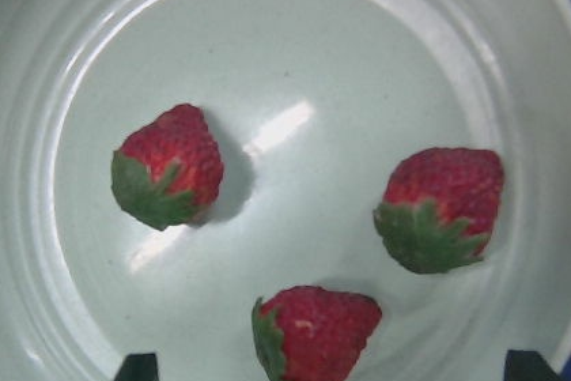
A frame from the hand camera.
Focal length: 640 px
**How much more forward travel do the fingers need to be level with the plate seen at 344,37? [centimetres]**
3.8

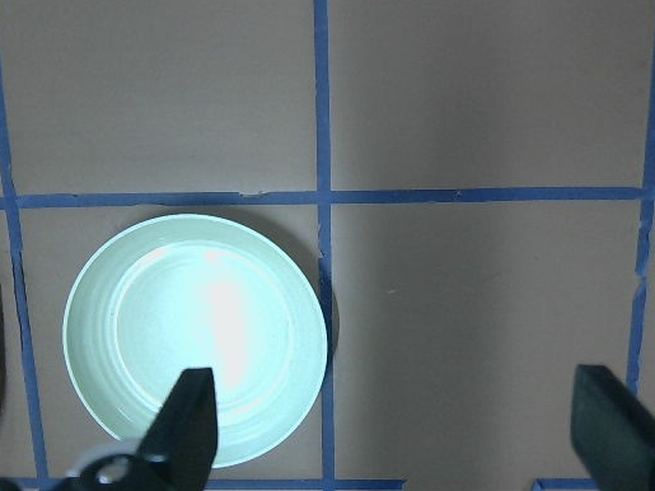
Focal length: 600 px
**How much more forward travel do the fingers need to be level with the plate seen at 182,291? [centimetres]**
28.4

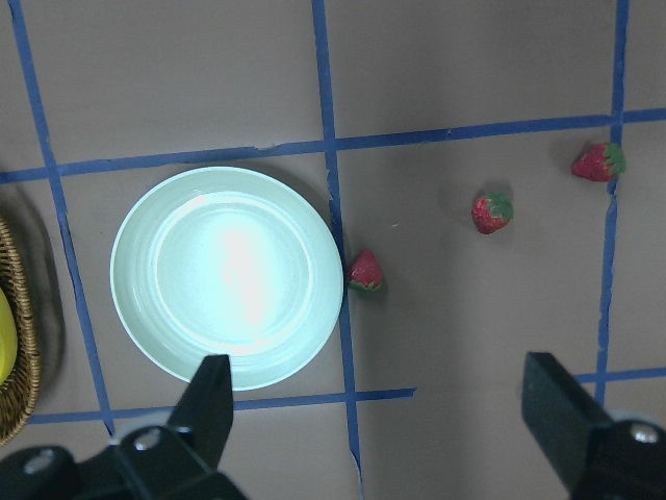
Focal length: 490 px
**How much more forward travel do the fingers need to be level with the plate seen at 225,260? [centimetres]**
26.5

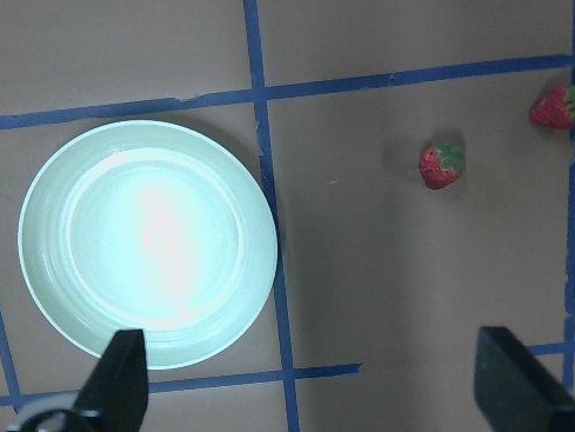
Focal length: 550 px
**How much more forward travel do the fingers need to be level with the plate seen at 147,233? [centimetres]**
27.1

